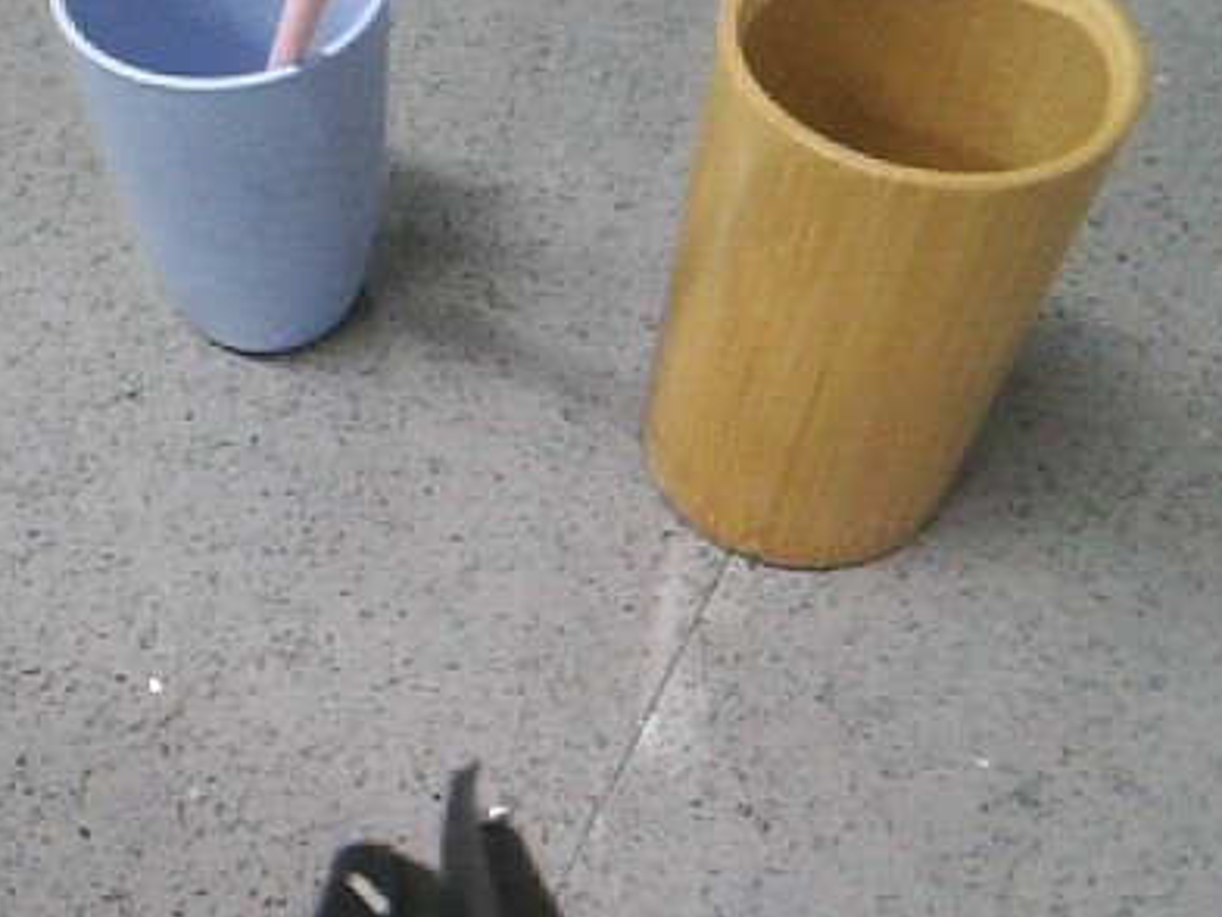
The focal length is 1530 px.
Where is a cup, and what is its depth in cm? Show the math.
Pixel: (244, 166)
Endpoints: (88, 112), (384, 112)
Span in the image = 384 - 88 = 296 px
Real span ~ 7.0 cm
Distance from the camera = focal length * real span / span in the image = 1530 * 7.0 / 296 = 36.2 cm
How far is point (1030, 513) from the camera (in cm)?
39.6
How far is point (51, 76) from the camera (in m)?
0.498
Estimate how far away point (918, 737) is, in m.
0.361
